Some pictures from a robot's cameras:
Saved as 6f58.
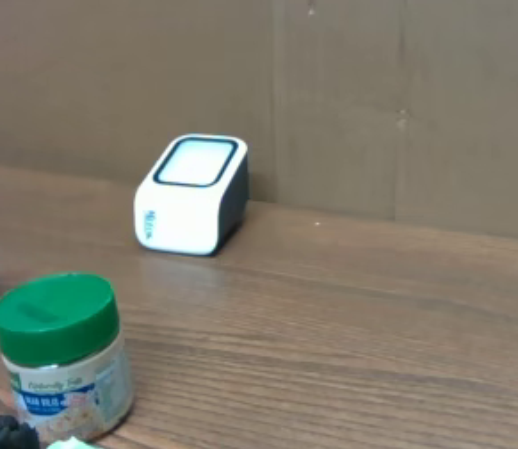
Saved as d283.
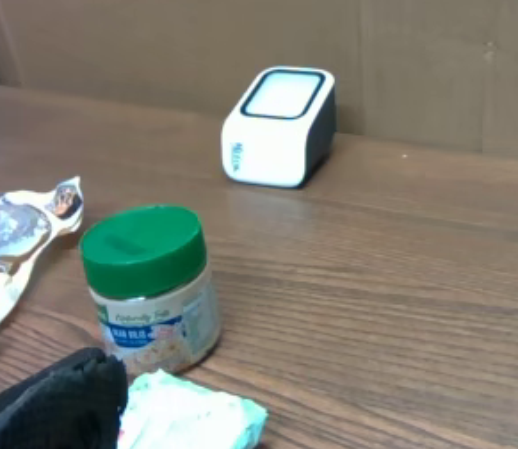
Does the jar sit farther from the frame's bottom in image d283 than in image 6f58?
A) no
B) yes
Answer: B)
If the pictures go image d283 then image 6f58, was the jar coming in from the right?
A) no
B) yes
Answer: B)
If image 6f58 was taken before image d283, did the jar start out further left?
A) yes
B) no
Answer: A)
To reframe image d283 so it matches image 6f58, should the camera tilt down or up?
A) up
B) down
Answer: A)
